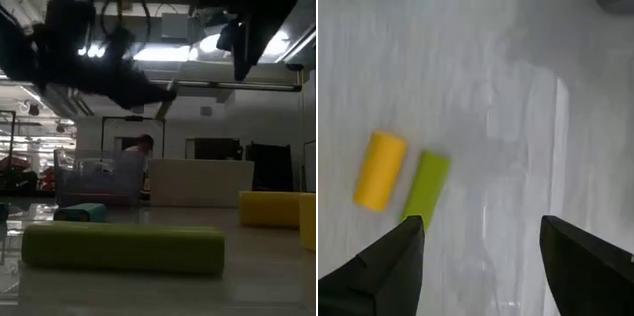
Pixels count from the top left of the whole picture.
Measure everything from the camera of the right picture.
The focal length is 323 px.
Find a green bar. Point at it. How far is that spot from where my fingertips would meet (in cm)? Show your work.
Where the fingertips would meet: at (478, 232), depth: about 10.9 cm
Green bar: at (426, 186), depth: about 26.9 cm
Forward = object depth - fingertip depth = 26.9 - 10.9 = 16.0 cm
Right of the fingertips: about -2.8 cm
Down from the fingertips: about -1.1 cm
Straight-line distance = sqrt(forward^2 + right^2 + down^2) = sqrt(16.0^2 + (-2.8)^2 + (-1.1)^2) = 16.3 cm
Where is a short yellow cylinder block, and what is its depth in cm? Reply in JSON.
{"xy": [377, 172], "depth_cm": 25.3}
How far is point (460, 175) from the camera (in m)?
0.282
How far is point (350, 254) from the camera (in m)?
0.299
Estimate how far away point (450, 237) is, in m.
0.291
